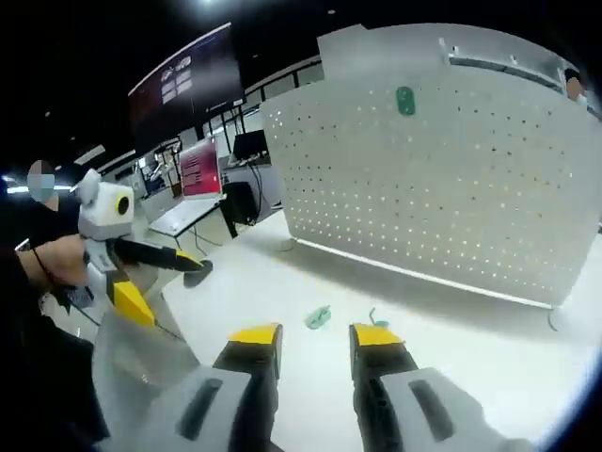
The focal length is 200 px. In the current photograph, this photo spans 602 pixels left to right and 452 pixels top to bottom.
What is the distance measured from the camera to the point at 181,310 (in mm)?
366

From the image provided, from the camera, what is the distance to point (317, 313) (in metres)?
0.322

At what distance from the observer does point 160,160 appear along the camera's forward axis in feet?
11.995

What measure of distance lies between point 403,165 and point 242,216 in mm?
2617

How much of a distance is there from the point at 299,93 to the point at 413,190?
0.884 ft

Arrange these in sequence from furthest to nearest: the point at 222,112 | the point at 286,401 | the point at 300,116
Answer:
the point at 222,112, the point at 300,116, the point at 286,401

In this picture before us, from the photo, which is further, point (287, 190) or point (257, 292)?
point (287, 190)

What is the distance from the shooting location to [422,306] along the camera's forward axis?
0.948 ft

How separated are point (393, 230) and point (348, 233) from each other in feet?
0.338

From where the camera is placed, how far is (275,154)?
43.5 cm

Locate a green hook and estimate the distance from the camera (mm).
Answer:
[319,317], 314 mm

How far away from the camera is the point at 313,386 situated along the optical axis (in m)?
0.210

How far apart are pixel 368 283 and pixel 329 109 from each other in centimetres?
32.8

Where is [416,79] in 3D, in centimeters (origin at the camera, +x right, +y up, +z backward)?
(14.3, 20.9, -18.6)

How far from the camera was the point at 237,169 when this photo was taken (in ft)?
8.816

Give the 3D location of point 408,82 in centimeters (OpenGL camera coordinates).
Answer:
(13.4, 20.8, -19.5)

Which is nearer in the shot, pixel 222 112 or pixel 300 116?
pixel 300 116

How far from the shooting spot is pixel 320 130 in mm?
331
